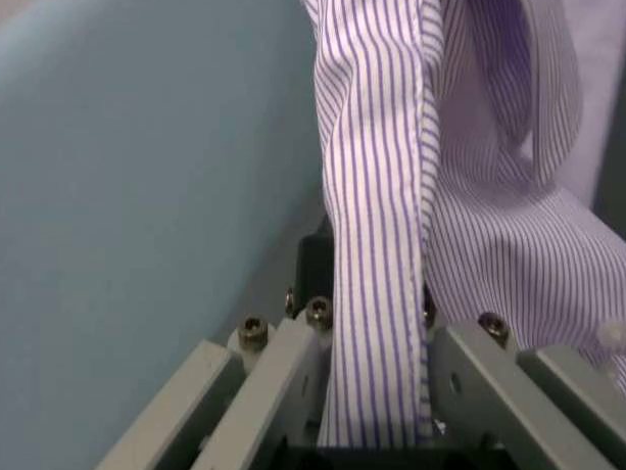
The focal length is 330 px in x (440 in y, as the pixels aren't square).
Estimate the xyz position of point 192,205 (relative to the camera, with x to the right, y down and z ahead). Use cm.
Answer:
(-17.8, -3.2, 49.0)

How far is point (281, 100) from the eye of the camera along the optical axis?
0.56 m

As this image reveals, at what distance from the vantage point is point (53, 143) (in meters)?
0.37

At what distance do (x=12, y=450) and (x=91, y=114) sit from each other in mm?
314

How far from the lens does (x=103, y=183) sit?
41.1cm

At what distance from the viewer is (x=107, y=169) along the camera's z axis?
41.2 cm

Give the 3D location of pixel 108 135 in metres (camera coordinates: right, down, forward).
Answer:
(-0.253, -0.092, 0.407)

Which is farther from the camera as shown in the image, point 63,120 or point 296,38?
point 296,38

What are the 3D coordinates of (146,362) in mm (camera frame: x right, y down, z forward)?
(-243, 139, 482)

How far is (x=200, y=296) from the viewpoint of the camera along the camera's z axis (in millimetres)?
523

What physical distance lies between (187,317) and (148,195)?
0.504 feet

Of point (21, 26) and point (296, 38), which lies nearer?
point (21, 26)

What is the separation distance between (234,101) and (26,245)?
0.959 feet

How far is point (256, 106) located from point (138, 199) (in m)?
0.21

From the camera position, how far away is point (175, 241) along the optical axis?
0.48 meters

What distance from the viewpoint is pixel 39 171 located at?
0.37 meters

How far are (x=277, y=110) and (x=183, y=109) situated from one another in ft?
0.52

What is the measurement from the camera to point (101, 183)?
41.0cm

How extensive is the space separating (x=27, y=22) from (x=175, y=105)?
158 mm

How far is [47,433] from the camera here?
414 mm
